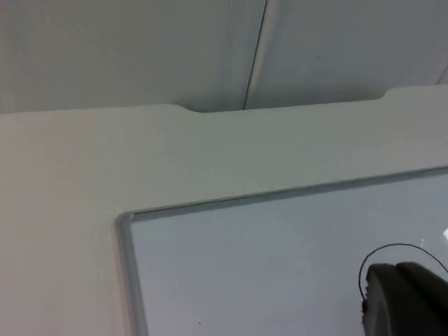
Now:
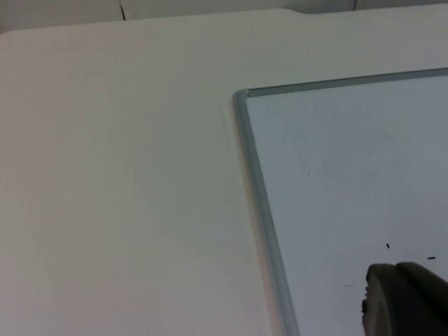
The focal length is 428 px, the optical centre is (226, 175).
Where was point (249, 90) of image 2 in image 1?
[134, 214]
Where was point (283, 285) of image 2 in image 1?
out of view
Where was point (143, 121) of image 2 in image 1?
[1, 264]
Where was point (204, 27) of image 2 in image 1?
[84, 127]
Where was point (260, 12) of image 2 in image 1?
[148, 109]
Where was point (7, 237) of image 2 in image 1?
out of view
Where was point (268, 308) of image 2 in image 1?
out of view
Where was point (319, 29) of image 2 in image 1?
[210, 131]
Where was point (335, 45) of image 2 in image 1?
[227, 153]
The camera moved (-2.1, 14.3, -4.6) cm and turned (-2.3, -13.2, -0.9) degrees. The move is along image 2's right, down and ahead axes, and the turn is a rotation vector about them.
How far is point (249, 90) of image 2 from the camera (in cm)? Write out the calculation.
Match in image 1: (134, 214)
Lens distortion: small
With the camera's turn undone = (134, 214) rotated by (2.3, 13.2, 0.9) degrees = (234, 195)
Disparity in y = 195 − 90 = 105 px
Pixels from centre = 195 − 175 = 20 px
Depth = (focal length × move down − pixels from centre × move ahead) / disparity = (428 × 14.3 − 20 × (-4.6)) / 105 = (6120.4 − (-92)) / 105 = 6212.4 / 105 = 59.2 cm
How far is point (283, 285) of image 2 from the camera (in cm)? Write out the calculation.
Match in image 1: out of view, so can't triangulate
Depth ≈ 40.3 cm
